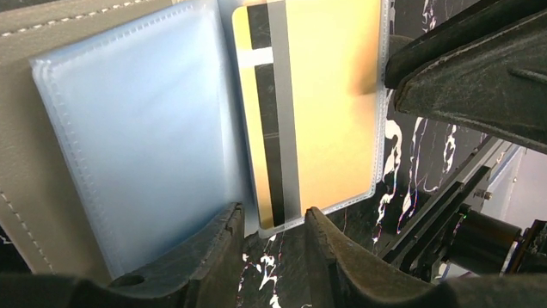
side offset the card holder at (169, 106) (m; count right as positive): -0.027
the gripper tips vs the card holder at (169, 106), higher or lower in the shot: lower
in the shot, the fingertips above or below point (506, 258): above
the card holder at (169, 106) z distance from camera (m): 0.102
